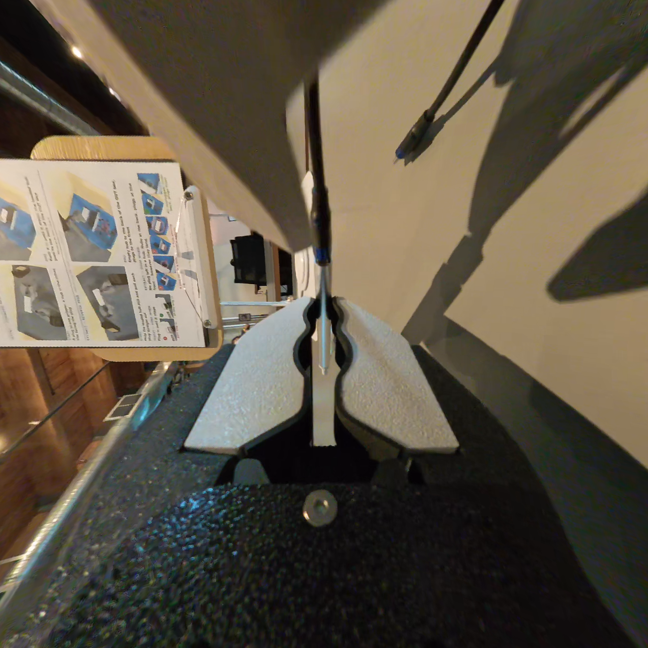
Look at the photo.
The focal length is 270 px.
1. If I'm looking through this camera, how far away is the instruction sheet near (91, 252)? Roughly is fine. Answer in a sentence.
From the viewpoint of this photo, the instruction sheet near (91, 252) is 0.4 meters away.
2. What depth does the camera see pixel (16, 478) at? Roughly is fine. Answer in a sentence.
The range from the camera to pixel (16, 478) is 2.9 meters.
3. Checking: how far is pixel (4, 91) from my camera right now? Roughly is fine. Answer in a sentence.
As far as I can tell, pixel (4, 91) is 2.4 meters from the camera.
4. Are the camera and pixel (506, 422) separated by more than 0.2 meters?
no
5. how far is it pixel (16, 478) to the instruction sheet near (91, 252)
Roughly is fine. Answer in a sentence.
The Euclidean distance from pixel (16, 478) to the instruction sheet near (91, 252) measures 4.3 meters.
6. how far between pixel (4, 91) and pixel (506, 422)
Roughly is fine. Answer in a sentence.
Measured point to point, pixel (4, 91) and pixel (506, 422) are 4.2 meters apart.
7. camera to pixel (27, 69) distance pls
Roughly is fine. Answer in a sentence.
From where the picture was taken, pixel (27, 69) is about 2.9 meters away.
